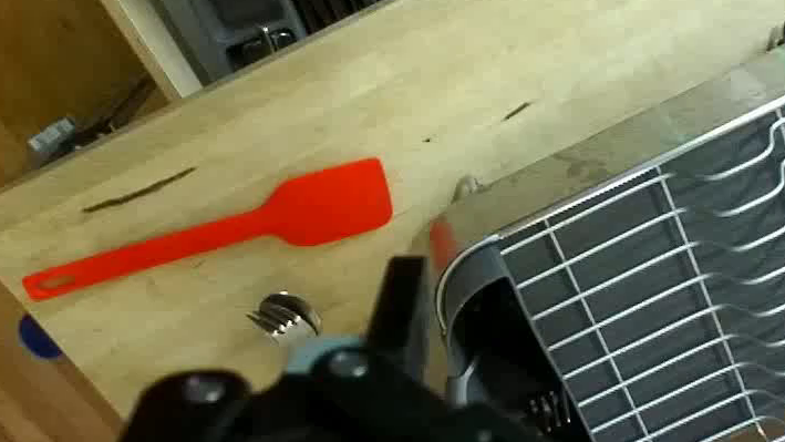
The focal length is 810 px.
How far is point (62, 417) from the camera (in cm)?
165.5
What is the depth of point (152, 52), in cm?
61.2
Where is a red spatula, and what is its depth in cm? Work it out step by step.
Pixel: (333, 202)
Edges: (22, 284), (388, 190)
Span in pixels = √((388 − 22)² + (284 − 190)²) = 378 px
True span ≈ 26.3 cm
Depth = focal length × true span / span in pixels = 810 × 26.3 / 378 = 56.4 cm
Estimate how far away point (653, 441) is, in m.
0.662
